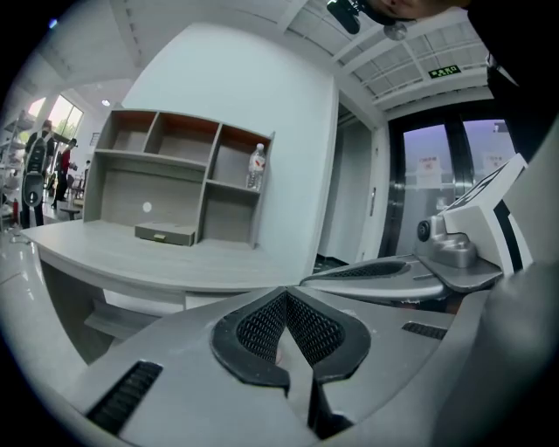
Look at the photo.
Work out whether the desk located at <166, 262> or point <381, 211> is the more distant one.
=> point <381, 211>
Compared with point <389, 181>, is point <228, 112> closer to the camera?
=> yes
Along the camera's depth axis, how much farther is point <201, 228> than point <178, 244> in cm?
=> 13.3
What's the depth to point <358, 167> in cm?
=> 166.9
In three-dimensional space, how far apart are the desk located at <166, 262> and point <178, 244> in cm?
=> 15.1
